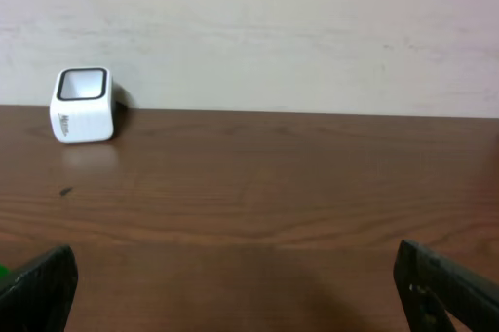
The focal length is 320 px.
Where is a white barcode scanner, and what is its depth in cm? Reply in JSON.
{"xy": [82, 101], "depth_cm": 47.0}
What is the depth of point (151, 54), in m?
0.56
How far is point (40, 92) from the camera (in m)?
0.60
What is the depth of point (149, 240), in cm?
32.2
